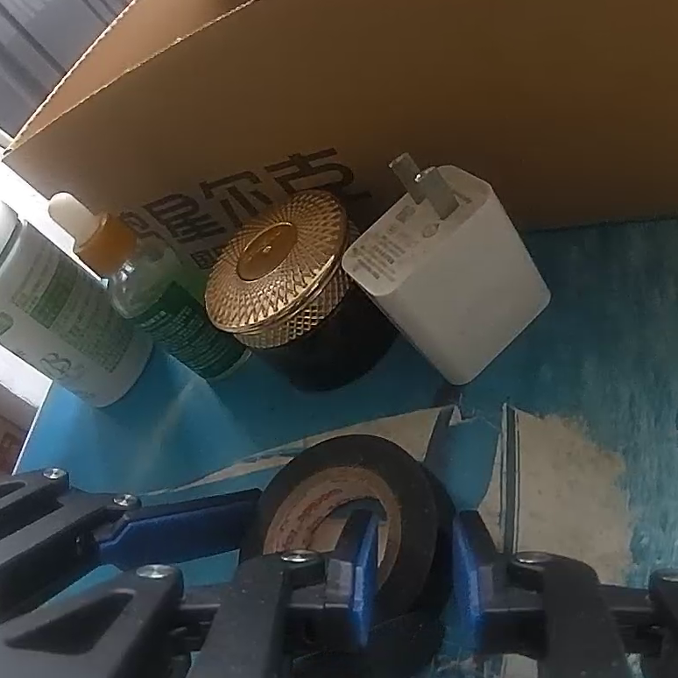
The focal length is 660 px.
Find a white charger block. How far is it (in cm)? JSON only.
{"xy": [456, 279], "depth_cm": 18.7}
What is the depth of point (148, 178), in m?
0.248
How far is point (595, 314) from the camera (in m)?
0.199
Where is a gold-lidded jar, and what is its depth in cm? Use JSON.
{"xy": [281, 295], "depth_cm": 21.1}
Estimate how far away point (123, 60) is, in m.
0.308
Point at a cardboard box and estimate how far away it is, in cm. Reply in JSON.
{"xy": [598, 26], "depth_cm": 14.4}
